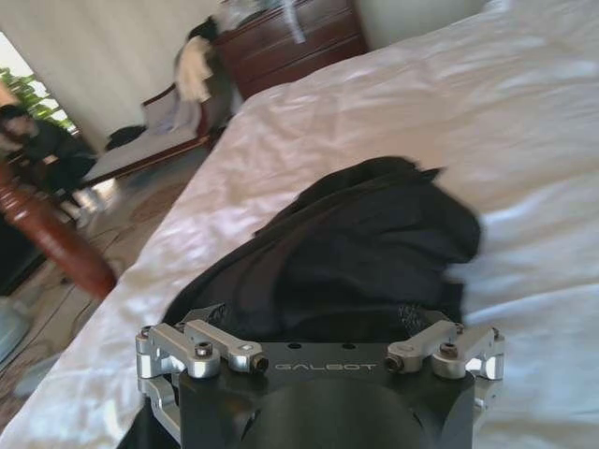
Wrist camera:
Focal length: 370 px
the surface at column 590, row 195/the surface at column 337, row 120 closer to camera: The surface at column 590, row 195.
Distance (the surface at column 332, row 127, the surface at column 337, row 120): 2.0 inches.
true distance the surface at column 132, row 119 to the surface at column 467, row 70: 154.6 inches.
